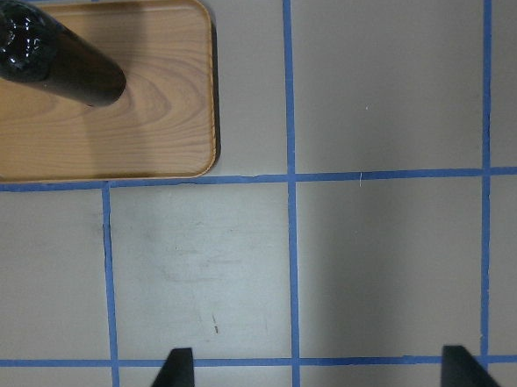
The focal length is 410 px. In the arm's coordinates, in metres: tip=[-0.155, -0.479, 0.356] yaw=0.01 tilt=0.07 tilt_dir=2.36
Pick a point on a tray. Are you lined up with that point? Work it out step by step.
Tray: at (150, 129)
Where the gripper would land: (307, 239)
Gap right in the picture ≈ -0.199 m
Gap up in the picture ≈ 0.143 m
Picture right, in the arm's axes = (cos(yaw), sin(yaw)) = (cos(0.01), sin(0.01)) = (1.000, 0.010)
Picture up, in the arm's axes = (-sin(yaw), cos(yaw)) = (-0.010, 1.000)
Move = gap right * picture right + gap up * picture up = -0.199 * (1.000, 0.010) + 0.143 * (-0.010, 1.000) = (-0.200, 0.141) m
Target = tip + move = (-0.155, -0.479) + (-0.200, 0.141) = (-0.355, -0.338) m
Length of the move = sqrt((-0.200)^2 + 0.141^2) = 0.245 m
Lined up (within 0.02 m)? 0.245 >= 0.02, so no
